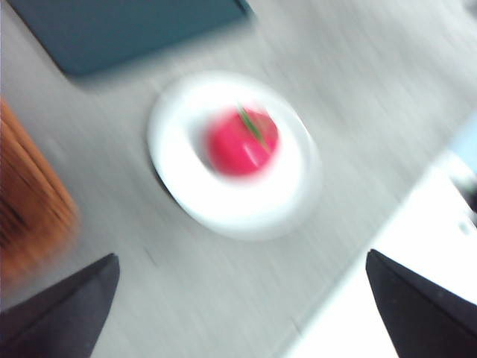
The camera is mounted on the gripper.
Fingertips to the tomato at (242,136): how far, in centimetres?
About 21.9 cm.
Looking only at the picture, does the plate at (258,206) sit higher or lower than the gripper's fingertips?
The plate at (258,206) is higher in the picture.
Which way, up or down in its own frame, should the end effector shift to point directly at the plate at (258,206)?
It's down.
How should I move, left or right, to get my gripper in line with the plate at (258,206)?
Pretty sure it's right.
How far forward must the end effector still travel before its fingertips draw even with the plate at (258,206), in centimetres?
Roughly 22.6 cm.
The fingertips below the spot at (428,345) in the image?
No.
